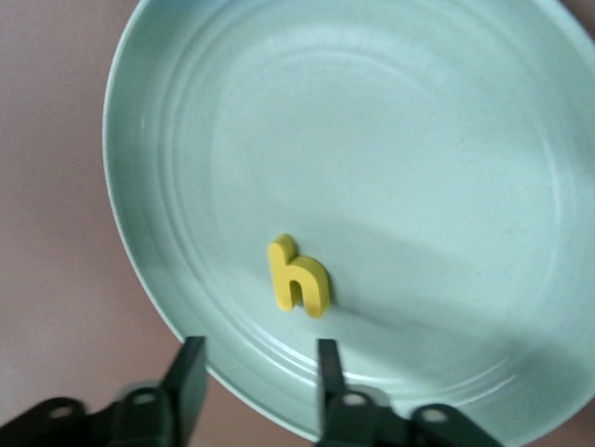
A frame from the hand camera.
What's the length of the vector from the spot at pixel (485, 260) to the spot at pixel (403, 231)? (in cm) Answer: 2.9
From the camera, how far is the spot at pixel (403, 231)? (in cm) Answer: 16.4
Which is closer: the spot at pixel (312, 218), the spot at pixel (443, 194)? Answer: spot at pixel (443, 194)
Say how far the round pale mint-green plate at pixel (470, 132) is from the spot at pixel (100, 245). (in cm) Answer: 22.1
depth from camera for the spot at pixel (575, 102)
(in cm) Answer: 11.2
